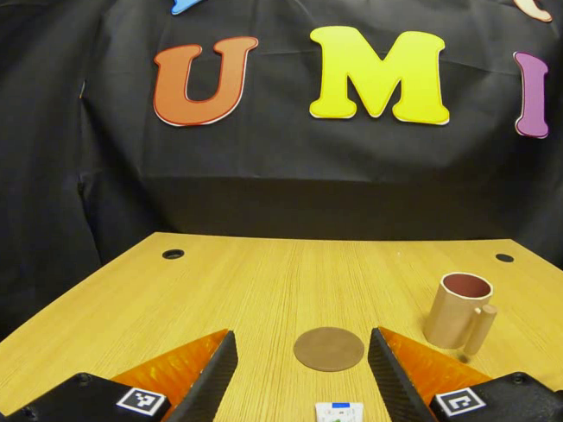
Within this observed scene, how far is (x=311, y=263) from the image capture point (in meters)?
0.540

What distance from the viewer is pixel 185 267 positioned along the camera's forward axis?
0.512m

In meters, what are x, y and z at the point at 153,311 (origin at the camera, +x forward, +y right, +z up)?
(0.367, -0.201, -0.171)

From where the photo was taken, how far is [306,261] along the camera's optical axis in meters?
0.555

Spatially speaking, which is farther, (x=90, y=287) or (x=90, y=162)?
(x=90, y=162)

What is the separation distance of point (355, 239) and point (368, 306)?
1.004ft

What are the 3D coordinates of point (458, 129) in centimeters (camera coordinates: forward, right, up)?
(54.9, 42.6, 23.6)

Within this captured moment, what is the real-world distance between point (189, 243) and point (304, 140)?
38.6 centimetres

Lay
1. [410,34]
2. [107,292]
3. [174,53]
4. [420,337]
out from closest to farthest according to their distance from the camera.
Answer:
1. [420,337]
2. [107,292]
3. [410,34]
4. [174,53]

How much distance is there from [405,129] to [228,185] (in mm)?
446

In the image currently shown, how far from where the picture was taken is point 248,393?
0.752 feet

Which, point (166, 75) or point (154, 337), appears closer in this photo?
point (154, 337)

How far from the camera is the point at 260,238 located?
2.245 feet

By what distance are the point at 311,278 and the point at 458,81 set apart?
2.095ft

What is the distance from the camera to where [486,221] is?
60.3cm

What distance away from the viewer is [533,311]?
0.291 metres

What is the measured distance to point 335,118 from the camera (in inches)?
23.39

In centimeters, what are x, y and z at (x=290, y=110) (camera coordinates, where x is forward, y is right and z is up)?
(60.3, 1.7, 26.4)

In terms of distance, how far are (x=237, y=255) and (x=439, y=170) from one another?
527mm

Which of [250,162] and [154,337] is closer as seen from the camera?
[154,337]

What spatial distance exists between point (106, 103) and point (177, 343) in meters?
0.663

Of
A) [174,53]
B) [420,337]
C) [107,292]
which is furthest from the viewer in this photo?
[174,53]

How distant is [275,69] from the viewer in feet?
1.913
